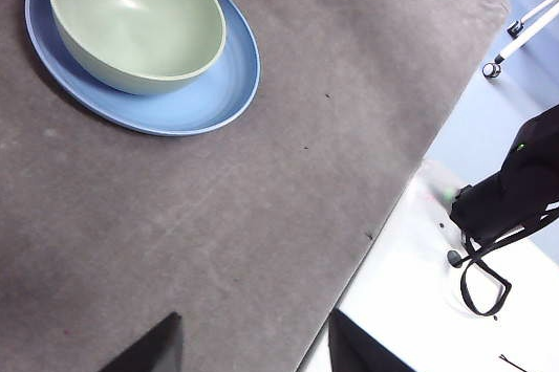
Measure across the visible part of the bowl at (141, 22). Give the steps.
Actual span ≈ 13.7 cm
Opposite edges: (57, 26), (224, 26)
Span in the image = 224 − 57 = 167 px
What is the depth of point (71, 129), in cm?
37.1
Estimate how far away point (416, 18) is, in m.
0.66
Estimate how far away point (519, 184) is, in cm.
43.3
